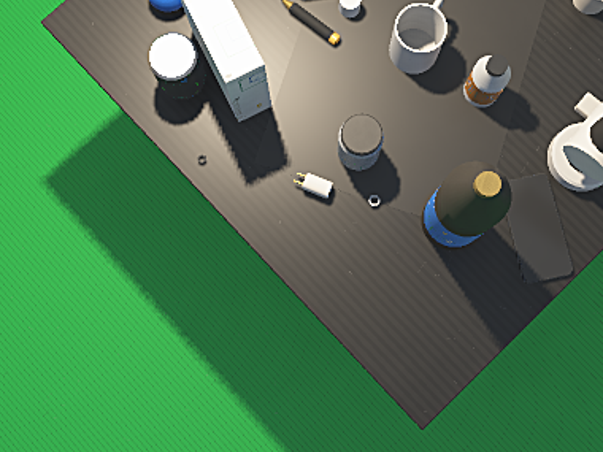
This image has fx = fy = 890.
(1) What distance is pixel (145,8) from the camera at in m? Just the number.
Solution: 1.42
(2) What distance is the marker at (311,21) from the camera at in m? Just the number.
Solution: 1.40
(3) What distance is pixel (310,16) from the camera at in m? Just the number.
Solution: 1.40
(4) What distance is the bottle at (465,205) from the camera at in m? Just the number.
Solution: 1.10
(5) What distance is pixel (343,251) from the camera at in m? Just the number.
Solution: 1.36
